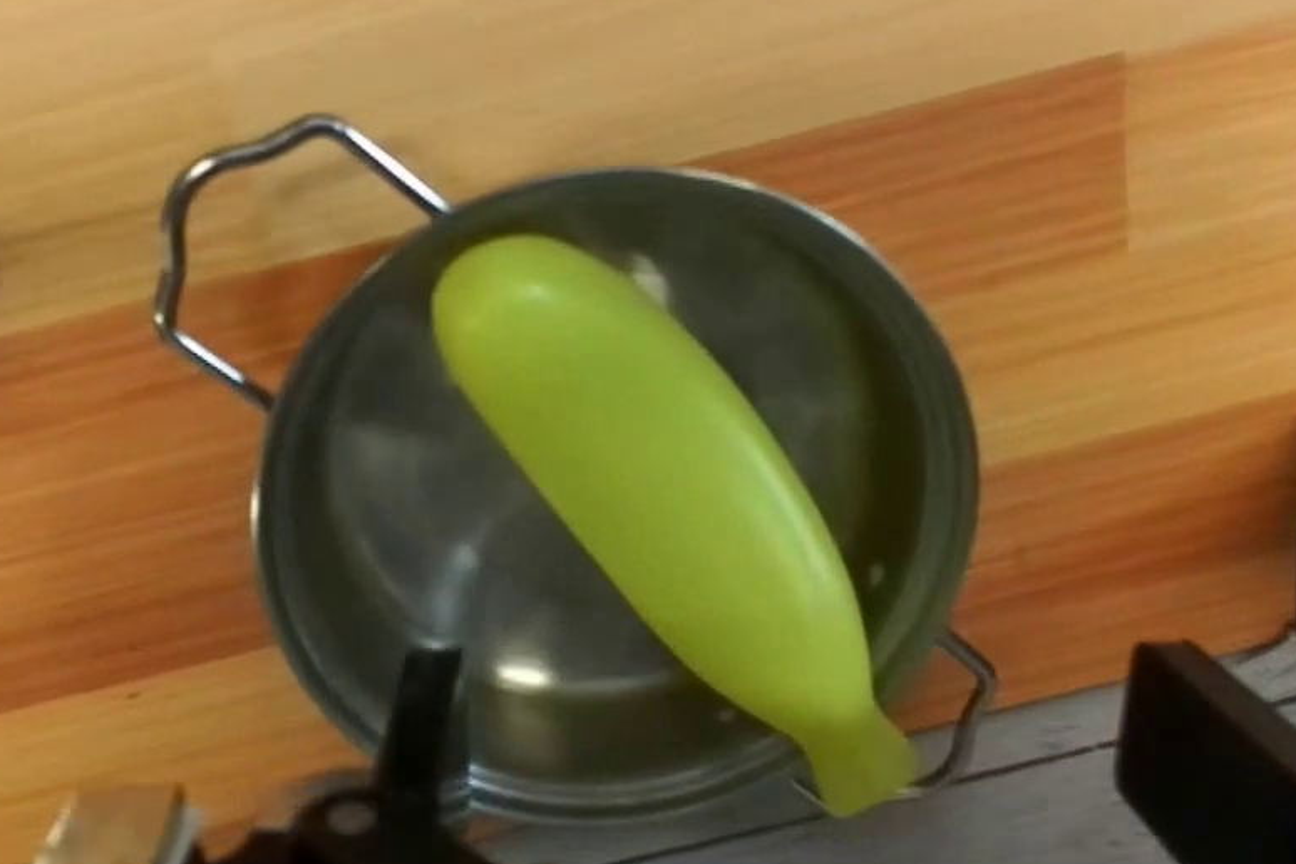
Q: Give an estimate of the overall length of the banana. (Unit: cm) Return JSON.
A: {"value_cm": 10.2}
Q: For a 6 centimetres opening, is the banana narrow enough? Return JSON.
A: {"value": true}
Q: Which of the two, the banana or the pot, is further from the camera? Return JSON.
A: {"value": "pot"}
